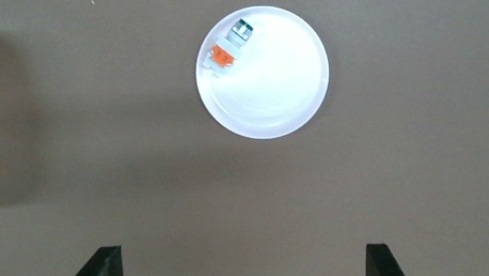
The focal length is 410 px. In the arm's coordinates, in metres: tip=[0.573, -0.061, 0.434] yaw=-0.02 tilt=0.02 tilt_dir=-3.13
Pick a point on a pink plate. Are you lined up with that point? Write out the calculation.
Pink plate: at (284, 96)
Where the gripper would land: (266, 108)
Gap right in the picture ≈ 0.026 m
Gap up in the picture ≈ 0.018 m
Picture right, in the arm's axes = (cos(yaw), sin(yaw)) = (cos(-0.02), sin(-0.02)) = (1.000, -0.020)
Picture up, in the arm's axes = (-sin(yaw), cos(yaw)) = (0.020, 1.000)
Move = gap right × picture right + gap up × picture up = 0.026 × (1.000, -0.020) + 0.018 × (0.020, 1.000) = (0.026, 0.017) m
Target = tip + move = (0.573, -0.061) + (0.026, 0.017) = (0.599, -0.044) m
Distance to move = √(0.026² + 0.017²) = 0.031 m
Lined up (within 0.02 m)? 0.031 ≥ 0.02, so no
